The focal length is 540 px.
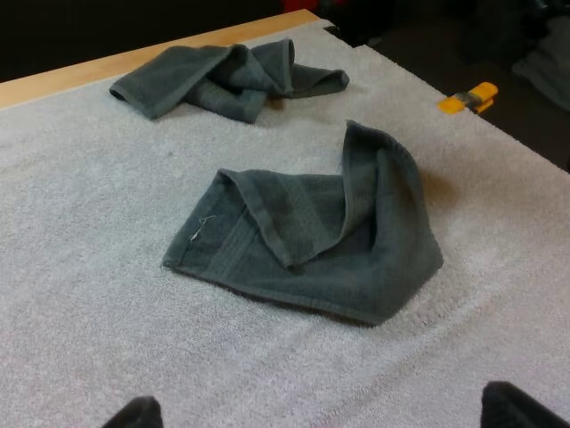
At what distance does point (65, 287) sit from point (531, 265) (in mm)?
433

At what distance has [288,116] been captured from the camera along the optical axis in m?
0.651

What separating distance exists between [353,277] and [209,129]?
0.809ft

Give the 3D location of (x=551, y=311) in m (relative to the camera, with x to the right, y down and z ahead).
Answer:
(0.239, 0.082, 0.509)

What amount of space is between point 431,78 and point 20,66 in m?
0.581

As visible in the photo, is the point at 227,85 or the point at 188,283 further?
the point at 227,85

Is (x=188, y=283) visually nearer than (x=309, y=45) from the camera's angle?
Yes

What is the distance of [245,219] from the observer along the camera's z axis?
515 mm

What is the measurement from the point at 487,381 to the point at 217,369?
21.9 cm

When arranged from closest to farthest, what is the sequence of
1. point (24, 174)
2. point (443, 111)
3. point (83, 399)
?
point (83, 399) → point (24, 174) → point (443, 111)

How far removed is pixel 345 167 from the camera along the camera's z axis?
22.93 inches

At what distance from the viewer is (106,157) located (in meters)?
0.556

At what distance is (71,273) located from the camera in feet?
1.474

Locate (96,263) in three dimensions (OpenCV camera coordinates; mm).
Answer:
(-167, 34, 460)

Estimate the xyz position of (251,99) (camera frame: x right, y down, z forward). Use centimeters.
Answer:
(-5.1, -14.5, 63.4)

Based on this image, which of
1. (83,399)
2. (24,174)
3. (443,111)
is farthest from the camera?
(443,111)

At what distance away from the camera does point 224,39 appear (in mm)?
790

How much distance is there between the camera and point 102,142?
574mm

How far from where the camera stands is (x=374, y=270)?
49.8 cm

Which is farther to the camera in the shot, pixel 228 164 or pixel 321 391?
pixel 228 164

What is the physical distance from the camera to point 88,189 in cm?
52.1

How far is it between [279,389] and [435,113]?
434 millimetres

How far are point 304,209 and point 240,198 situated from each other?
63 mm
